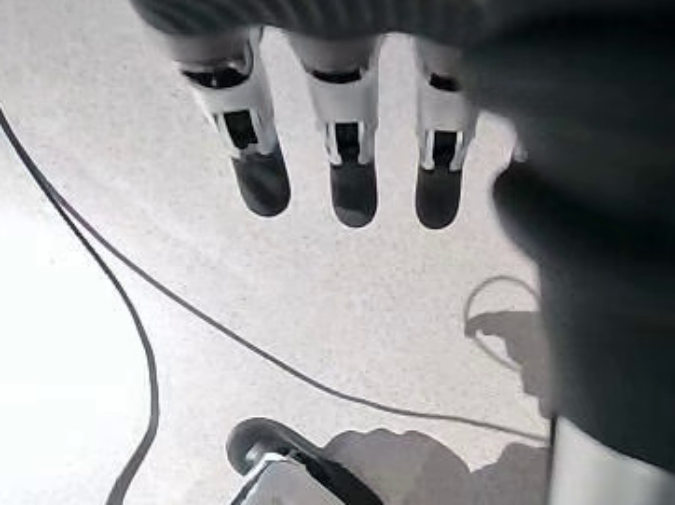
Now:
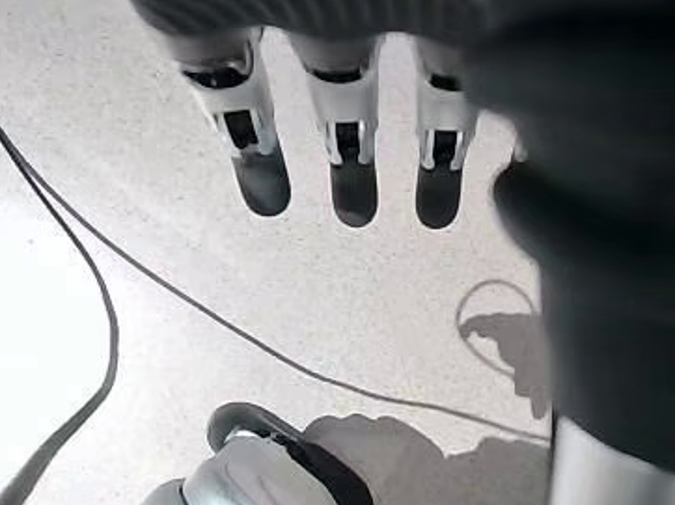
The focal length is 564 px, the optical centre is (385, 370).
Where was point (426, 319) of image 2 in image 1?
[444, 335]
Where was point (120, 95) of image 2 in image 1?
[140, 115]
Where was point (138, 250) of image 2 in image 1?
[158, 269]
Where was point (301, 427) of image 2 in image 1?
[320, 444]
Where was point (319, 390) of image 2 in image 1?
[336, 404]
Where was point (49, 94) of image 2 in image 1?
[70, 114]
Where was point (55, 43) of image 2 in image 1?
[76, 64]
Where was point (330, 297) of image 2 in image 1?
[349, 314]
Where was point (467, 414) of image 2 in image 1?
[486, 431]
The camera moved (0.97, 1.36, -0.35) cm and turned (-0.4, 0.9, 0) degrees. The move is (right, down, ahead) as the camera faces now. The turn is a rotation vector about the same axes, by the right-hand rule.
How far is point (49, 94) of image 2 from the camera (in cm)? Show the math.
Match in image 1: (70, 114)
Lens distortion: too large to triangulate
Depth by eye: about 53.7 cm
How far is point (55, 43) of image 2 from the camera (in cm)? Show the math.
Match in image 1: (76, 64)
Lens distortion: too large to triangulate
Depth by eye: about 53.8 cm
